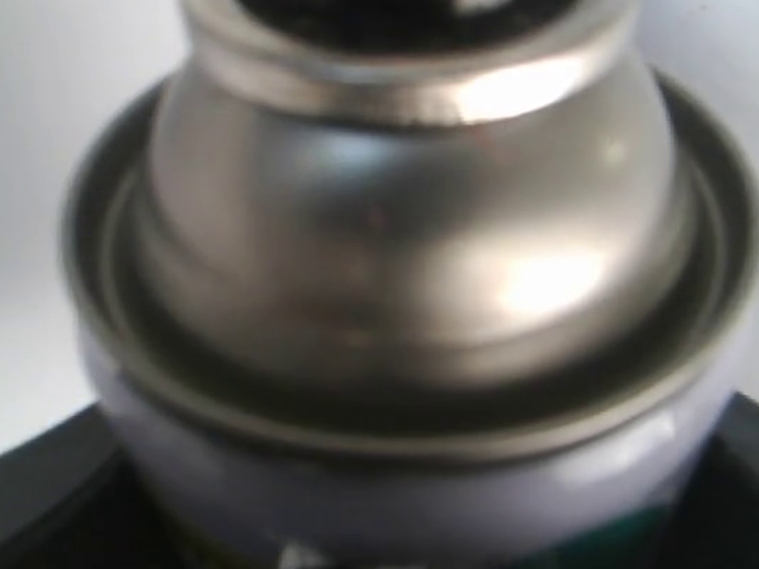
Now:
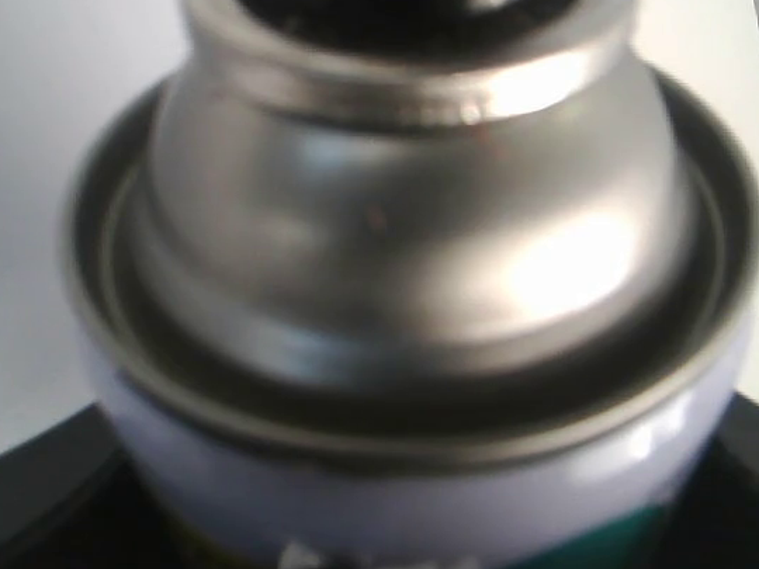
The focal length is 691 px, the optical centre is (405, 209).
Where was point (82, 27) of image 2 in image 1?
[55, 170]
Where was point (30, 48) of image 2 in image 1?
[9, 175]
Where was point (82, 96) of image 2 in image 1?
[34, 219]
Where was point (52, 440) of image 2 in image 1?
on the gripper
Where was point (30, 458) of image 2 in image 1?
on the gripper
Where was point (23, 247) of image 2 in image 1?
out of view
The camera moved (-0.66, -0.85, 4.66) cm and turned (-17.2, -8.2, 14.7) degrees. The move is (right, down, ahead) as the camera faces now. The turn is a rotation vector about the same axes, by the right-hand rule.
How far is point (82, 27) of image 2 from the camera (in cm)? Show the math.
In image 1: (55, 170)
Lens distortion: small
Corrected for the turn = (55, 170) rotated by (17.2, 8.2, -14.7) degrees = (134, 42)
Disparity in x = 134 - 82 = 52 px
Pixels from centre = 134 - 405 = -271 px
Depth = (focal length * move right - pixels from centre * move ahead) / disparity = (691 * (-0.66) - (-271) * 4.66) / 52 = (-456.06 - (-1262.86)) / 52 = 806.8 / 52 = 15.5 cm
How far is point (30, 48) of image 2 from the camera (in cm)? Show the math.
In image 1: (9, 175)
Lens distortion: small
Corrected for the turn = (9, 175) rotated by (17.2, 8.2, -14.7) degrees = (97, 59)
Disparity in x = 97 - 30 = 67 px
Pixels from centre = 97 - 405 = -308 px
Depth = (focal length * move right - pixels from centre * move ahead) / disparity = (691 * (-0.66) - (-308) * 4.66) / 67 = (-456.06 - (-1435.28)) / 67 = 979.22 / 67 = 14.6 cm
